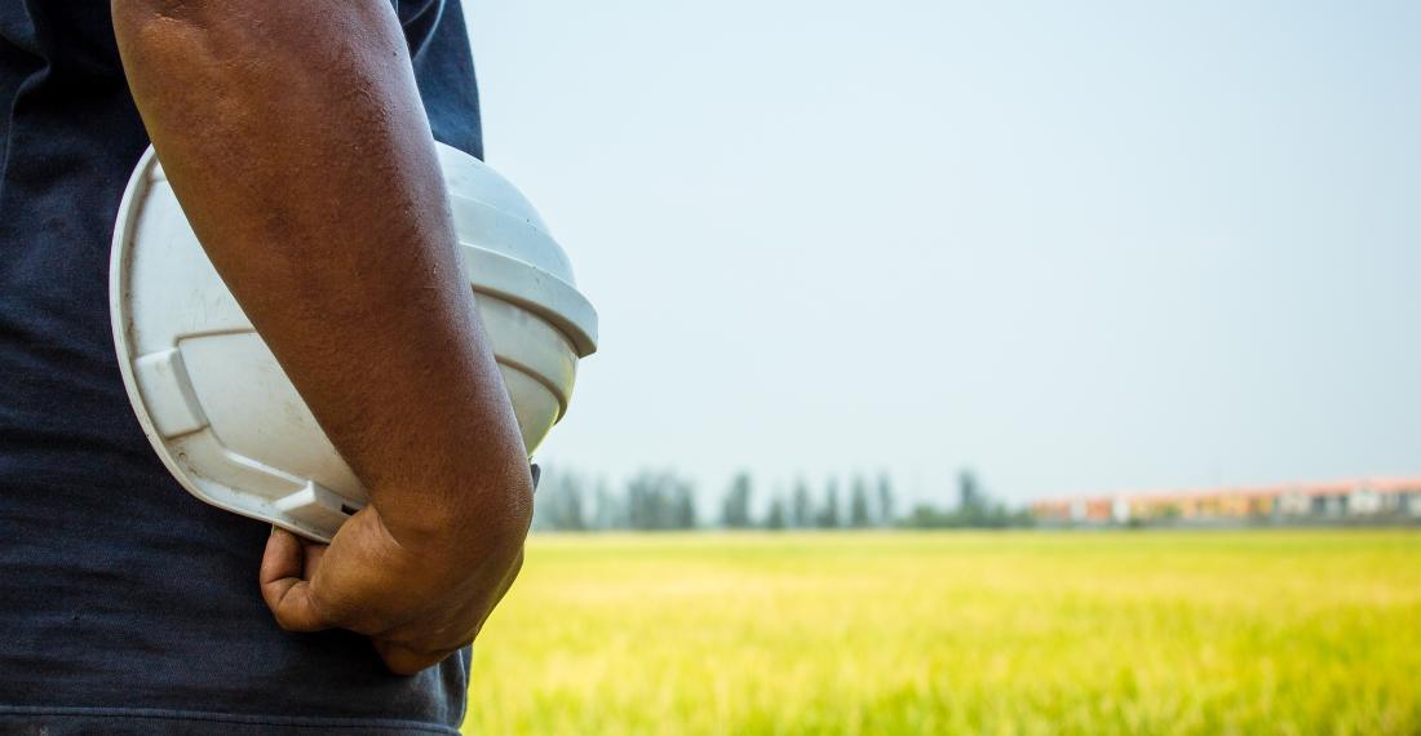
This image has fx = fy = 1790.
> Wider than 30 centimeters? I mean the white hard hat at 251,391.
No
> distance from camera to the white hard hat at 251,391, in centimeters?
~78 centimeters
